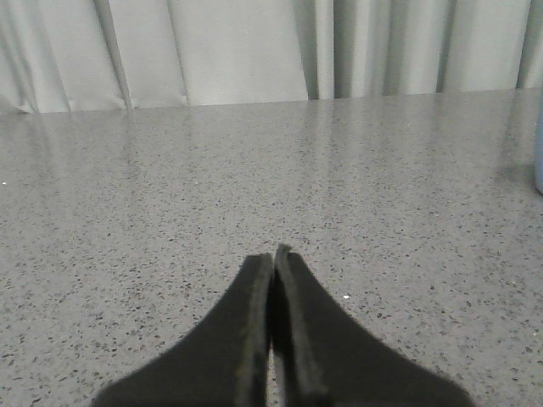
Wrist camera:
> Has the spot at pixel column 411, row 270 got more than 10 centimetres of space between it and the camera? Answer yes or no.
Yes
> Compute the depth of the spot at pixel column 307, row 184 in camera coordinates. Don't use digits.
Thirty-seven centimetres
> Could you work out the distance between the spot at pixel column 81, row 30 and the spot at pixel column 356, row 65? Don't use digits.
Forty-two centimetres
> Need depth of the spot at pixel column 228, row 250 from the camera. Don't use digits.
Twenty-eight centimetres
> Could you tell me how far apart the spot at pixel column 307, row 184 and the spot at pixel column 400, row 349 really are? Don't use digits.
Twenty centimetres
> What is the direct line distance between the spot at pixel column 228, row 250 and the spot at pixel column 413, row 378? Don't use digits.
Twenty-two centimetres
> is the spot at pixel column 413, row 378 behind the spot at pixel column 400, row 349 depth-wise
Answer yes or no.
No
